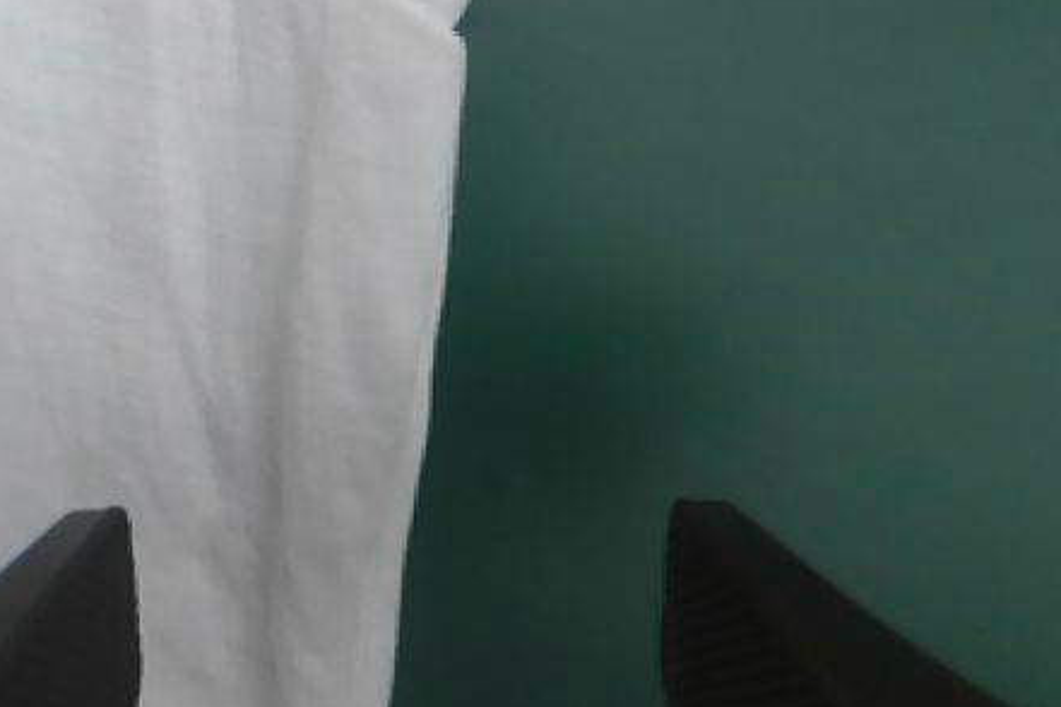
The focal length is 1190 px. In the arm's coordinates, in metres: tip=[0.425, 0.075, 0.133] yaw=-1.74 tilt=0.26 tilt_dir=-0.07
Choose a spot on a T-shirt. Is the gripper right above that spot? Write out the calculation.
T-shirt: pixel (34, 80)
Spot straight below the gripper: (389, 460)
Offset right in the image ≈ -0.052 m
Offset up in the image ≈ 0.054 m
Image right, in the arm's axes = (cos(yaw), sin(yaw)) = (cos(-1.74), sin(-1.74)) = (-0.168, -0.986)
Image up, in the arm's axes = (-sin(yaw), cos(yaw)) = (0.986, -0.168)
Move = offset right × image right + offset up × image up = -0.052 × (-0.168, -0.986) + 0.054 × (0.986, -0.168) = (0.062, 0.042) m
Goal = tip + move = (0.425, 0.075) + (0.062, 0.042) = (0.487, 0.117) m
Distance to move = √(0.062² + 0.042²) = 0.075 m
Lined up (within 0.02 m)? 0.075 ≥ 0.02, so no
